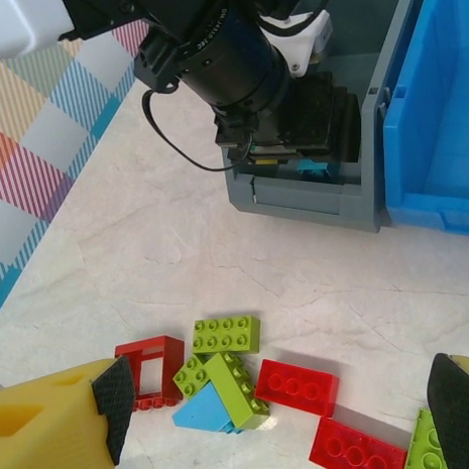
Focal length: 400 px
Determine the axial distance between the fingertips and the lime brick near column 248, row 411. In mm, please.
Looks like 152 millimetres.
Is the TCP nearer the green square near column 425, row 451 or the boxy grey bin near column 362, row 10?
That's the green square.
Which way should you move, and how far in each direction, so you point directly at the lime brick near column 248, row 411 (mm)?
I'd say 23 millimetres to the left and 200 millimetres down.
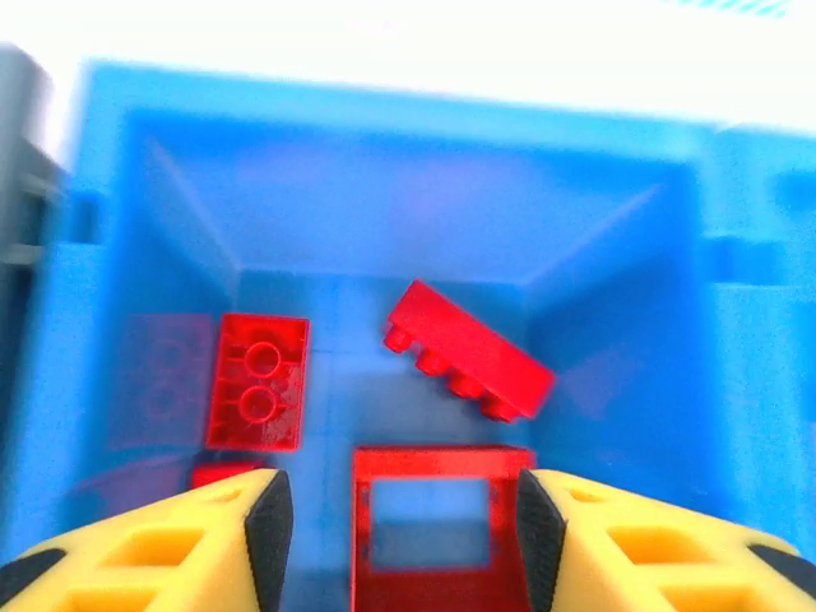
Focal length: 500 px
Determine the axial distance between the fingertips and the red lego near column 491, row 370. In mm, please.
Looks like 85 millimetres.
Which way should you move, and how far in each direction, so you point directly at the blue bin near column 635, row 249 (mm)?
I'd say 68 millimetres to the right and 24 millimetres up.
